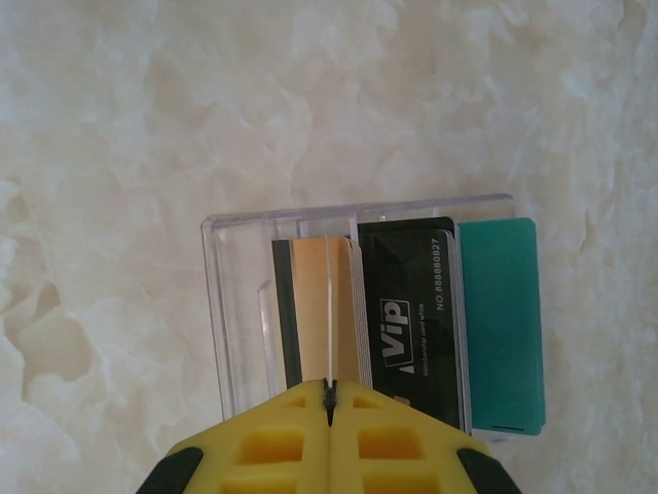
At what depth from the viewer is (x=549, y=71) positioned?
253 millimetres

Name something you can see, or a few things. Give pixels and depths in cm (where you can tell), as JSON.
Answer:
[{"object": "clear upright stand", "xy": [216, 310]}, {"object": "teal card", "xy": [499, 324], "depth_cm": 16.0}, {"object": "black VIP card", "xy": [406, 319], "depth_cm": 16.3}]

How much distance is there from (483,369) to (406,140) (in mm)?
122

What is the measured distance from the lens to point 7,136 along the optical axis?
15.3 cm

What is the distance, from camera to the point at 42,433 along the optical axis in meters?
0.160

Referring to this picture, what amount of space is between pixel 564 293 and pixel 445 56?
16.9 cm

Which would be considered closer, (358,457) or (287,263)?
(358,457)

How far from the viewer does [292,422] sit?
0.072 metres

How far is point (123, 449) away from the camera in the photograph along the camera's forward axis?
0.561 ft

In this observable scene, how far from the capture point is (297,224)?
0.195 meters

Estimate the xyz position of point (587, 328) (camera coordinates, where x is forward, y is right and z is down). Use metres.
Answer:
(0.273, 0.176, 0.053)

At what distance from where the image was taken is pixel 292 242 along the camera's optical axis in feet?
0.504

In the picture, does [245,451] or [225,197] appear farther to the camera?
[225,197]

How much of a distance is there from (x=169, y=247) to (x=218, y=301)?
0.032 meters

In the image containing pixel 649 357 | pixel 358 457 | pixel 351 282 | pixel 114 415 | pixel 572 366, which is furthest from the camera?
pixel 649 357

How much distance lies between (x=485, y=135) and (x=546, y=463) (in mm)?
215

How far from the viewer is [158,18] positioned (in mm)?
171

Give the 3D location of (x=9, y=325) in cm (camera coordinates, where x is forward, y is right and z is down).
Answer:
(15.5, -12.4, 2.9)
